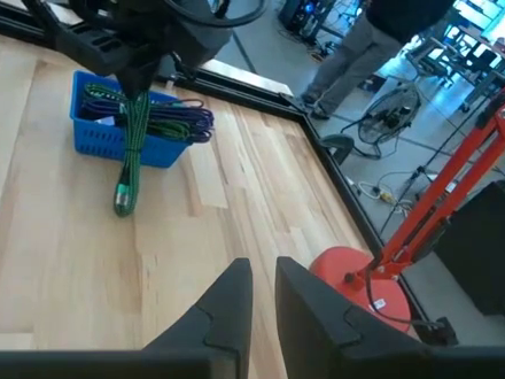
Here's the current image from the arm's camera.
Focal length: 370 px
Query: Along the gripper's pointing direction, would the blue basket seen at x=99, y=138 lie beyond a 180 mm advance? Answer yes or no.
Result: yes
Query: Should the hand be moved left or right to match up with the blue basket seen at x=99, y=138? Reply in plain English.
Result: I'd say left.
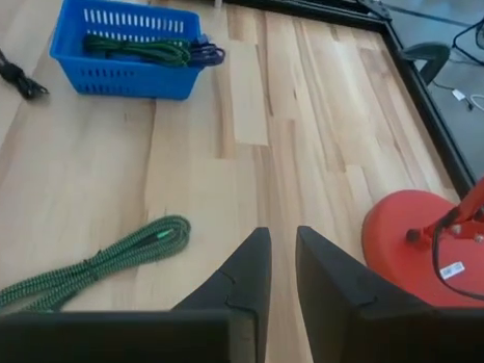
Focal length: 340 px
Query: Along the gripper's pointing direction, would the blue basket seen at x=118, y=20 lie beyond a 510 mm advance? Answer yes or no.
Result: no
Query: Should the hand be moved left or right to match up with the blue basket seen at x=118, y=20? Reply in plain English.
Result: I'd say left.
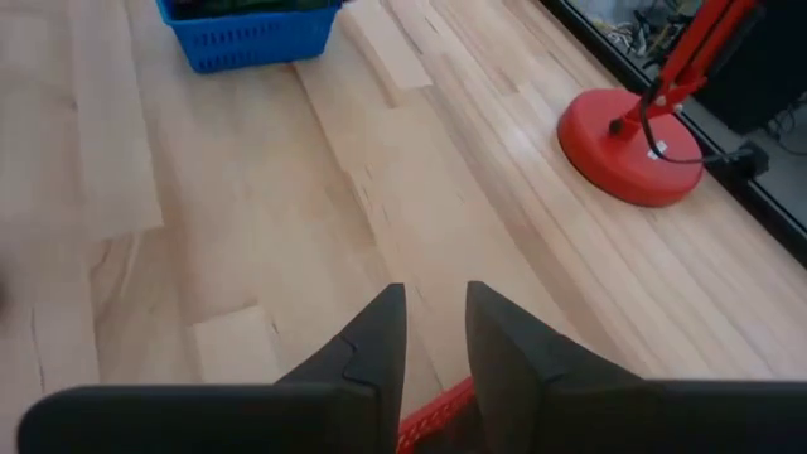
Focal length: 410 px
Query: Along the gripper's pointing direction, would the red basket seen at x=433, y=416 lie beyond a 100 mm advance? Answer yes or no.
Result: no
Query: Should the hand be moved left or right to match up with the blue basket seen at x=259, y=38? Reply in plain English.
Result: I'd say left.
